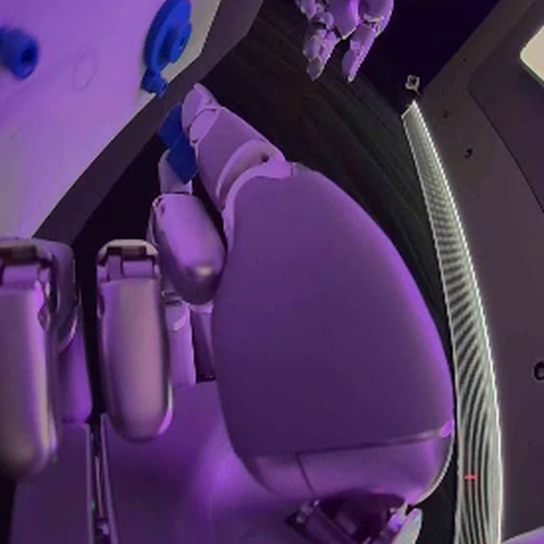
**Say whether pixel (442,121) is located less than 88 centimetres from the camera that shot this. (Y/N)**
N

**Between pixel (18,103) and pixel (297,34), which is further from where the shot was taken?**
Pixel (297,34)

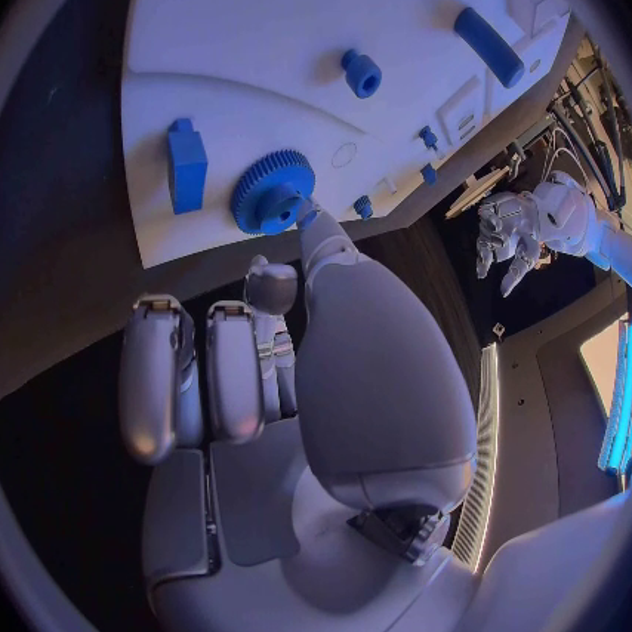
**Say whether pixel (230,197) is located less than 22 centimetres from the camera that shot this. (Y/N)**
Y

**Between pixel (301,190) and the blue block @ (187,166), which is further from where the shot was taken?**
Pixel (301,190)

